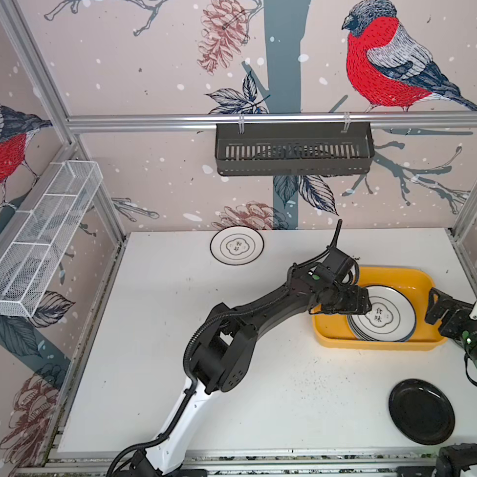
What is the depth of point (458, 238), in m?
1.262
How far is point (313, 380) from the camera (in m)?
0.897
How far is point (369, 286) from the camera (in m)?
1.024
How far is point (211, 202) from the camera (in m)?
1.180
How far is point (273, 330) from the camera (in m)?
0.658
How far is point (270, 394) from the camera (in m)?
0.875
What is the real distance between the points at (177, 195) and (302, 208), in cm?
41.7
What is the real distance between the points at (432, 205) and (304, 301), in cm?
75.2
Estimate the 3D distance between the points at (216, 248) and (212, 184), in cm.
20.9
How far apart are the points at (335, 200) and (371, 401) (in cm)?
63.3
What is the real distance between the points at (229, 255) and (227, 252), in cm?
1.4
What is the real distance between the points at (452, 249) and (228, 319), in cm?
91.1
